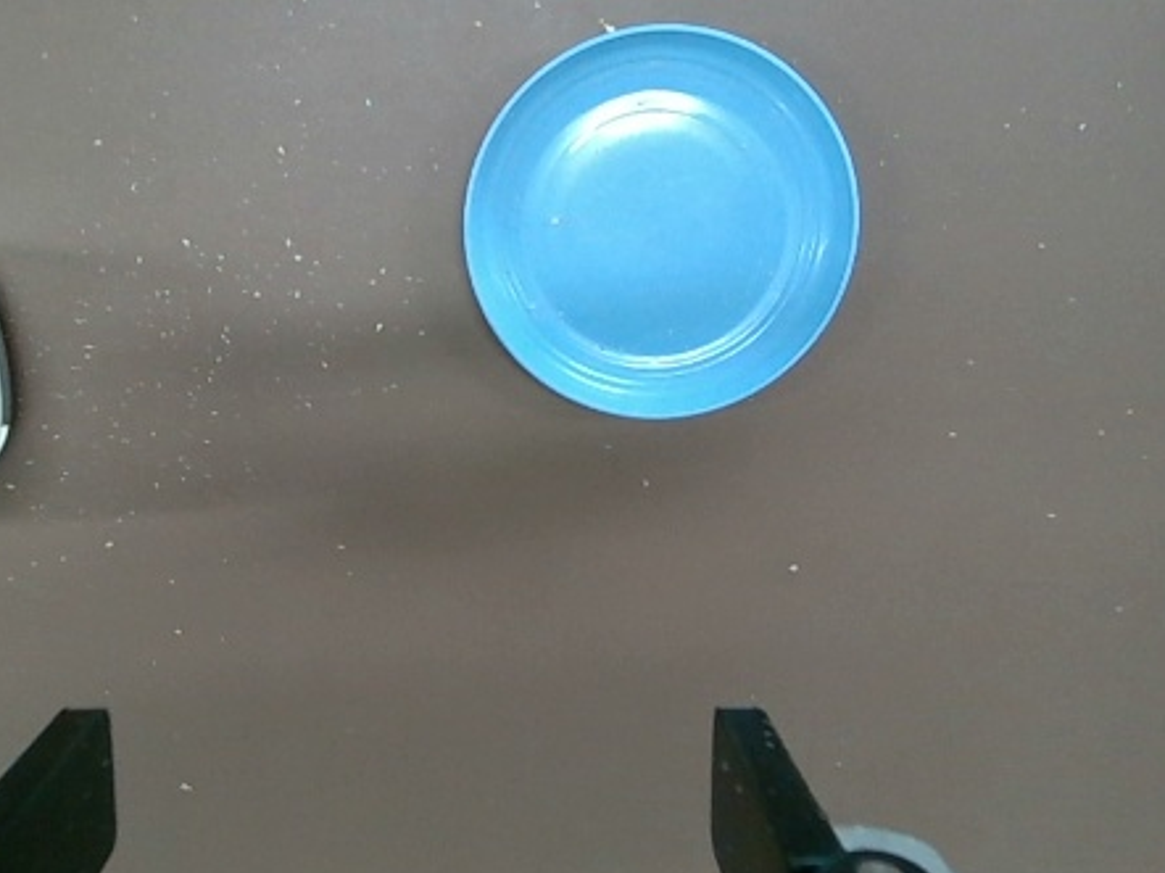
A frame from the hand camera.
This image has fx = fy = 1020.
Quick check: the blue plate at (662, 201) wider than 500 mm? Return JSON.

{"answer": false}

Need depth of the blue plate at (662, 201) from the camera. (Unit: mm) A rough figure will do. Return JSON.

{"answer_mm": 529}

